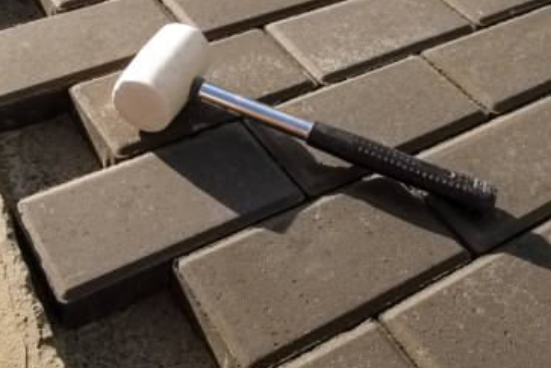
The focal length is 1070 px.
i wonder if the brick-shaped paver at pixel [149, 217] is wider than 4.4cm yes
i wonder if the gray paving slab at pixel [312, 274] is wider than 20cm no
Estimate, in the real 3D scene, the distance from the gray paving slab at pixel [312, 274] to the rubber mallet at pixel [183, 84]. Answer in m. approximately 0.174m
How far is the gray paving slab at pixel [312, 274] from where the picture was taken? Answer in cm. approximately 76.3cm
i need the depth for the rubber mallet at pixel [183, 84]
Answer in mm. approximately 820mm
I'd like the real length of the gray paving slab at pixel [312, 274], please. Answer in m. approximately 0.186m
